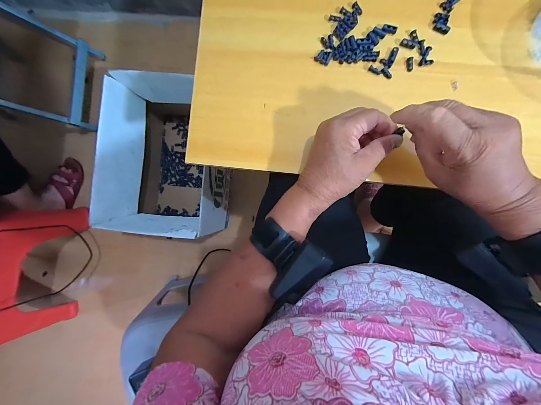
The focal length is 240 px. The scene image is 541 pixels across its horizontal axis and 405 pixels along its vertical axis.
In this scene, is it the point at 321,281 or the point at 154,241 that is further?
the point at 154,241

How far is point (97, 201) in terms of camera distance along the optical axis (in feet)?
1.99

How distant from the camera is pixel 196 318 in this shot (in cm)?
25.2

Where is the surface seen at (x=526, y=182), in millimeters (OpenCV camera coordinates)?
(227, -18, 209)

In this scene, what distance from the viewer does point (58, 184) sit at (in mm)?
854

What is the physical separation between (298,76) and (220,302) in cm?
30.2

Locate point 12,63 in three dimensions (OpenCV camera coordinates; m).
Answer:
(-0.984, -0.532, 0.914)

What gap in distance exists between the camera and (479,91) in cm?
30.0

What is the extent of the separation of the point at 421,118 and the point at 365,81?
140 mm

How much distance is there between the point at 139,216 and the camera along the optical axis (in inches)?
27.01

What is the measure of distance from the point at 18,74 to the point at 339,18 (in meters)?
1.26

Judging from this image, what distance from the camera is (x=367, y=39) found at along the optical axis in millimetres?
307

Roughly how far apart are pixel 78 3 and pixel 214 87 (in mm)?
998

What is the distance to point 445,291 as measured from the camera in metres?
0.27

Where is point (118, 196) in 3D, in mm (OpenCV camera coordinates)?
(-418, -18, 656)

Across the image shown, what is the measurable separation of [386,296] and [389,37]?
12.72 inches

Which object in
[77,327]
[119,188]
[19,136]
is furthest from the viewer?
[77,327]

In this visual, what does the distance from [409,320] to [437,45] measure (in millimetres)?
334

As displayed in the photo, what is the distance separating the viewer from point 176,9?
0.83 meters

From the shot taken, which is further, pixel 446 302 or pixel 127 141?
pixel 127 141

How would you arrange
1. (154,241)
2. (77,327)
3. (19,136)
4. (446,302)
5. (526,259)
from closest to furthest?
1. (526,259)
2. (446,302)
3. (154,241)
4. (19,136)
5. (77,327)

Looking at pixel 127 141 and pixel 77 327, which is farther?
pixel 77 327

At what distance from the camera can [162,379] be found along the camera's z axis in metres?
0.20
